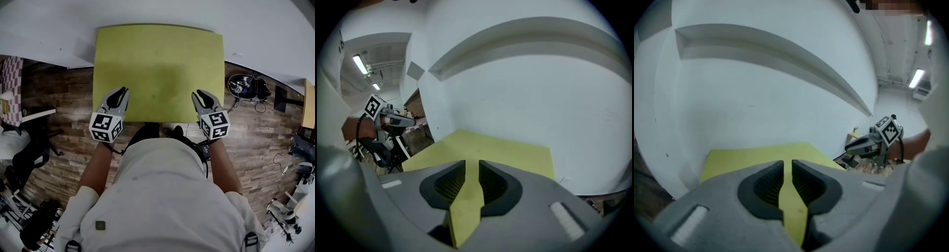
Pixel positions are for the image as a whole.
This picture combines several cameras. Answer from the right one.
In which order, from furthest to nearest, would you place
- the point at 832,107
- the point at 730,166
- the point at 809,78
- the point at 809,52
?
the point at 832,107 → the point at 809,78 → the point at 809,52 → the point at 730,166

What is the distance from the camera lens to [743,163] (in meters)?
0.369

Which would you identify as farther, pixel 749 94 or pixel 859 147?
pixel 749 94

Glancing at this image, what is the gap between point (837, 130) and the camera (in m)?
1.248

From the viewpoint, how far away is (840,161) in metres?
1.964

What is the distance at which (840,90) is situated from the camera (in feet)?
3.107

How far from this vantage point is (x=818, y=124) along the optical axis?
0.919 metres

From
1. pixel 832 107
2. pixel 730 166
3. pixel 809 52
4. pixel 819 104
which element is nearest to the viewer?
pixel 730 166

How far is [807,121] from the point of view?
80.8cm

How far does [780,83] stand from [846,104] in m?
1.167

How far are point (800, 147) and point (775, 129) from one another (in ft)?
0.883

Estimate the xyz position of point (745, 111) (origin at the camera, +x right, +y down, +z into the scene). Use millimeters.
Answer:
(-311, -96, 488)

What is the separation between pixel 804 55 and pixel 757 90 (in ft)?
1.398

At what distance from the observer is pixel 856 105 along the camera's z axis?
1456 millimetres

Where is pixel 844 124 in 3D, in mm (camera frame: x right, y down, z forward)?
(967, -32, 1320)

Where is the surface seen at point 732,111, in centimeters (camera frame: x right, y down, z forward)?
(-39.0, -9.1, 44.1)

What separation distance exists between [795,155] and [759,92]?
50.7 centimetres

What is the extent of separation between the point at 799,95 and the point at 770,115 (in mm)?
301

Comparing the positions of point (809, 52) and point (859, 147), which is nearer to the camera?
point (859, 147)

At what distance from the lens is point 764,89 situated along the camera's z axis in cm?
49.9

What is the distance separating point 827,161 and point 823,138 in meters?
0.610

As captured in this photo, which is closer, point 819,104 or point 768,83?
point 768,83

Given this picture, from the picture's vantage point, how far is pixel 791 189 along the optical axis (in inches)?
11.71
